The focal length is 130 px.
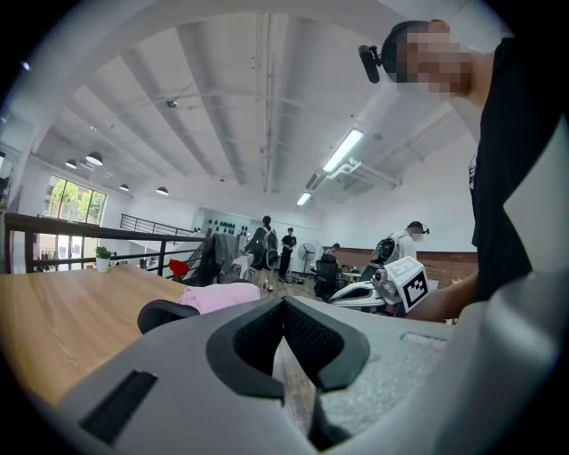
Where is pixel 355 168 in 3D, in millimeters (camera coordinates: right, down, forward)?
(1302, -1117, 2192)

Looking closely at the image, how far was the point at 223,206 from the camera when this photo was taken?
5.457 m

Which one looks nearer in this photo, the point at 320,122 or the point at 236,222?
the point at 320,122

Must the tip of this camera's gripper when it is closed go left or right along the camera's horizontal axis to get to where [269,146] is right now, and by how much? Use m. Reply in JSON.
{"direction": "left", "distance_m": 0.357}

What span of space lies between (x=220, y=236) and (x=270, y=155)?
2753 mm

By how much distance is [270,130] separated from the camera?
2435 millimetres

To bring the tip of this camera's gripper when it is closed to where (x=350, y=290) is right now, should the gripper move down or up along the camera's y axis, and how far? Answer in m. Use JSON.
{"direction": "down", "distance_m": 0.078}

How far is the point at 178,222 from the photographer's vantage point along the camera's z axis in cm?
517.7

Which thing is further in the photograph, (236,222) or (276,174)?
(236,222)

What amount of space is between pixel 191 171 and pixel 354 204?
22.172 feet

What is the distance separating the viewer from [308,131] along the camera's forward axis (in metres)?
2.428

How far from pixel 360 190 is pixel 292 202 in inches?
114.34

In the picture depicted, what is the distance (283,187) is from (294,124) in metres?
3.009

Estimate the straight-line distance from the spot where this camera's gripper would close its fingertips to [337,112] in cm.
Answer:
281.4

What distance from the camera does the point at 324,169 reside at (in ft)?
8.684

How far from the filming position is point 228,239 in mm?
1447

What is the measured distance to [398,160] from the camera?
6.832 feet

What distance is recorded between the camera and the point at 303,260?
5.702 m

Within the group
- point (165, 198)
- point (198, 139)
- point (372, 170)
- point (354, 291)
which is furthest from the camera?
point (165, 198)

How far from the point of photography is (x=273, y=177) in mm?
4494

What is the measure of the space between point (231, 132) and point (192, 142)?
5.511 ft

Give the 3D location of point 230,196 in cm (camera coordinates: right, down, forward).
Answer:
(-232.5, -138.8, 550.6)

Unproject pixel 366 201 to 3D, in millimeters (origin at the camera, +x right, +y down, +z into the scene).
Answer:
(2333, -784, 3434)

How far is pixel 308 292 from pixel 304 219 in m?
3.217

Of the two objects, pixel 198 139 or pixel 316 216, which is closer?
pixel 198 139

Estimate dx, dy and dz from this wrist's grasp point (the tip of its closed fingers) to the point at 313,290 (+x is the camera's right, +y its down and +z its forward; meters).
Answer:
(0.875, 1.827, 3.746)

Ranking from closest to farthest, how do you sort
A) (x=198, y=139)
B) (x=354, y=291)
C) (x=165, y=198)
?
1. (x=354, y=291)
2. (x=198, y=139)
3. (x=165, y=198)
